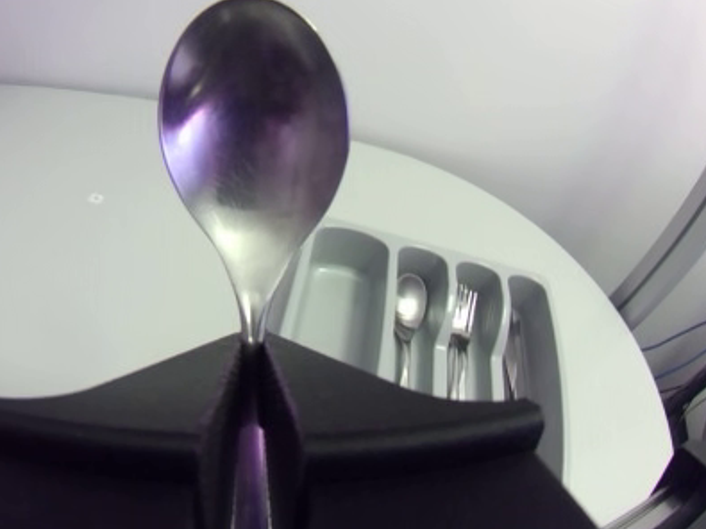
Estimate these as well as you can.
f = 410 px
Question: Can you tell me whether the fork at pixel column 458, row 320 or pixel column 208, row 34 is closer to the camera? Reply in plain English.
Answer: Of the two, the fork at pixel column 458, row 320 and pixel column 208, row 34, the one nearest the camera is pixel column 208, row 34.

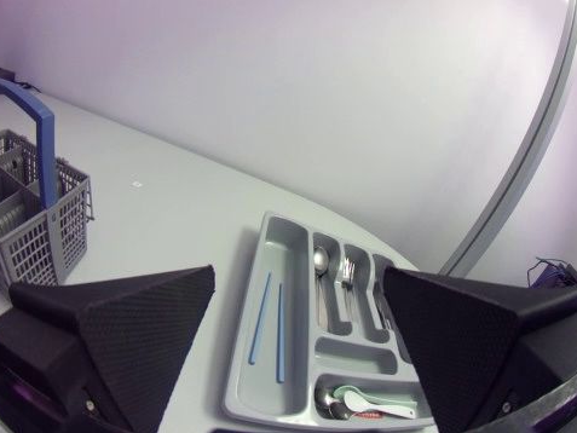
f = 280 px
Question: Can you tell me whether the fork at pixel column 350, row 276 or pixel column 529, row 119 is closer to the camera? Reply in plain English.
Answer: Of the two, the fork at pixel column 350, row 276 and pixel column 529, row 119, the one nearest the camera is the fork at pixel column 350, row 276.

